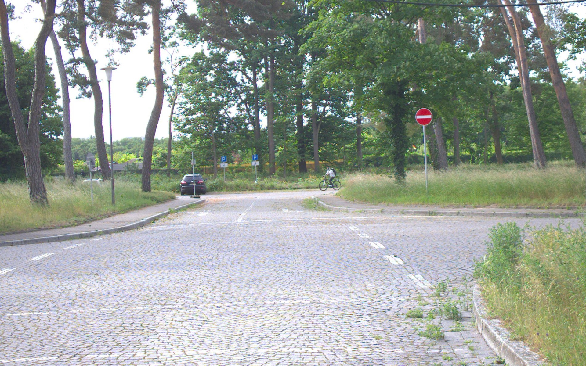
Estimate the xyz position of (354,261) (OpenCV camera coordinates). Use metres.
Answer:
(1.00, 1.28, 16.47)

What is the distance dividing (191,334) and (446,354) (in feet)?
7.94

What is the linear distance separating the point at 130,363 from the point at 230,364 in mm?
816

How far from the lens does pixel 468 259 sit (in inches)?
636

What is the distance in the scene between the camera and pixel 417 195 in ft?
121

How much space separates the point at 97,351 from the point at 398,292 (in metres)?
4.47

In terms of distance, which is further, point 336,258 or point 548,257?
point 336,258

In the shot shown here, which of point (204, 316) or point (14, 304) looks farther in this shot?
point (14, 304)

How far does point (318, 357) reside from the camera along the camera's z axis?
329 inches

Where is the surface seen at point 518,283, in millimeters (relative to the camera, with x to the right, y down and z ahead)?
(2100, 958, 9644)

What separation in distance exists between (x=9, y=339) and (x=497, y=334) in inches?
176

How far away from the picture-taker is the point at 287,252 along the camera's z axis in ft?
60.6

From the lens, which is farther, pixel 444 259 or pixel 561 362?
pixel 444 259

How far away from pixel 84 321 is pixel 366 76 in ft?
96.3

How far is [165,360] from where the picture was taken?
8.31 meters

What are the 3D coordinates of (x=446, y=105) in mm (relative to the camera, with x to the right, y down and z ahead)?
(5795, -2754, 39107)

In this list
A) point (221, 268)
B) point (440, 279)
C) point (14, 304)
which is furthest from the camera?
point (221, 268)

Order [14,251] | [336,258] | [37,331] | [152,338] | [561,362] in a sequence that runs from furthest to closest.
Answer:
[14,251] → [336,258] → [37,331] → [152,338] → [561,362]

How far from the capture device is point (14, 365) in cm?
839

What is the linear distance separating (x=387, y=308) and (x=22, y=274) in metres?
7.44

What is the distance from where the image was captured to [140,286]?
13.8 m

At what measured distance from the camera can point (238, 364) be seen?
8196 millimetres

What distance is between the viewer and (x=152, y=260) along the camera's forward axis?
17.9 metres
